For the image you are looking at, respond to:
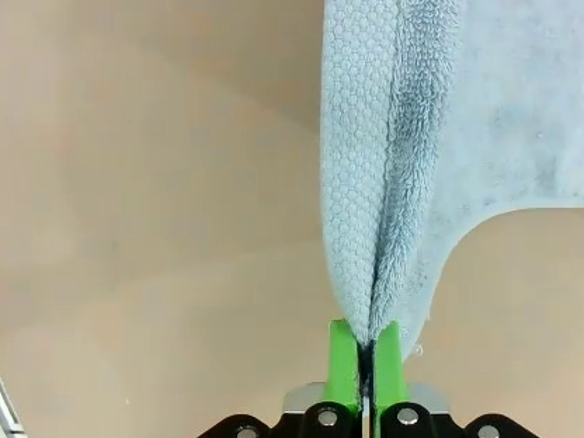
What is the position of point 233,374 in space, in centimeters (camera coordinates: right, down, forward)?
(-4.3, 11.0, 35.1)

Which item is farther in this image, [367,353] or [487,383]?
[487,383]

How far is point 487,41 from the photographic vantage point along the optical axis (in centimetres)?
28.2

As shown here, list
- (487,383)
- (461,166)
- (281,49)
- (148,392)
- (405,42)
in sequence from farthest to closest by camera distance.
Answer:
(487,383) → (148,392) → (461,166) → (281,49) → (405,42)

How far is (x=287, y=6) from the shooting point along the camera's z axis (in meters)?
0.27

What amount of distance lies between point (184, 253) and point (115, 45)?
5.24 inches

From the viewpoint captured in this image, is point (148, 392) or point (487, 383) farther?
point (487, 383)

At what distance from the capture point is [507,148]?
0.31 meters

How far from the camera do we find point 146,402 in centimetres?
35.5

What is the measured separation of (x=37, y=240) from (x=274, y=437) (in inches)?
10.31

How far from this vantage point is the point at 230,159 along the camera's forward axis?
0.30 m

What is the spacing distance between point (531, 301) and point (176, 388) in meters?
0.27

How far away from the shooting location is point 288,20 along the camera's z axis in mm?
274

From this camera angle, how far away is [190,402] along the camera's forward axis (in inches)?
14.09

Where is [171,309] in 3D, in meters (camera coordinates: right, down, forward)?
(-0.080, 0.060, 0.330)

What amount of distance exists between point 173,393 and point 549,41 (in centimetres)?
35.7

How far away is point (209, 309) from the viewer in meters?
0.33

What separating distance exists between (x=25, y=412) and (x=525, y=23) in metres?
0.46

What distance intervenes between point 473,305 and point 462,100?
5.92 inches

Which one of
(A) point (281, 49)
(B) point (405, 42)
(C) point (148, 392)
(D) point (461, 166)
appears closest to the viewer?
(B) point (405, 42)

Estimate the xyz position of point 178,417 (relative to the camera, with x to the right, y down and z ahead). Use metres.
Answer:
(-0.088, 0.150, 0.362)

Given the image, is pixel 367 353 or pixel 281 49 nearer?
pixel 367 353

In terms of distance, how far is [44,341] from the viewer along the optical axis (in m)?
0.33
